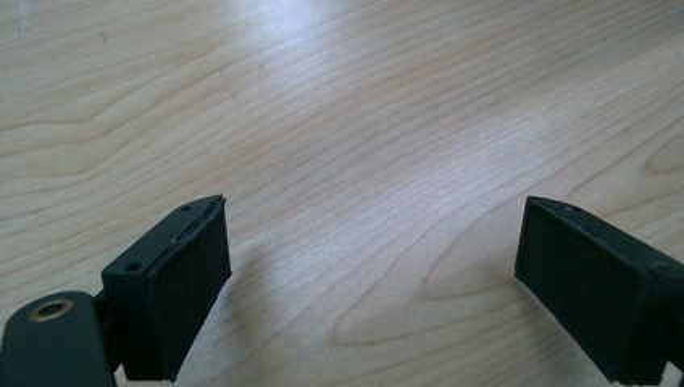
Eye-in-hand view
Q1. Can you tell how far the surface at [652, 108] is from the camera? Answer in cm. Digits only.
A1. 12.9

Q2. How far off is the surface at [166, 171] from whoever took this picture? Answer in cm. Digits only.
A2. 12.5

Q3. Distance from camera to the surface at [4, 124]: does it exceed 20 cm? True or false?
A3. False.

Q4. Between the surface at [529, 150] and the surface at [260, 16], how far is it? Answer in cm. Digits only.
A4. 13.1

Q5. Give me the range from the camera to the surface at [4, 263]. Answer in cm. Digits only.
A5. 11.1

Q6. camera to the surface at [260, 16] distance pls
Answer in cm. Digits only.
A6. 16.3

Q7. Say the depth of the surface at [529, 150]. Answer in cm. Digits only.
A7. 12.3

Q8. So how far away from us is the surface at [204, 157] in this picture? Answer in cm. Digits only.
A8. 12.7

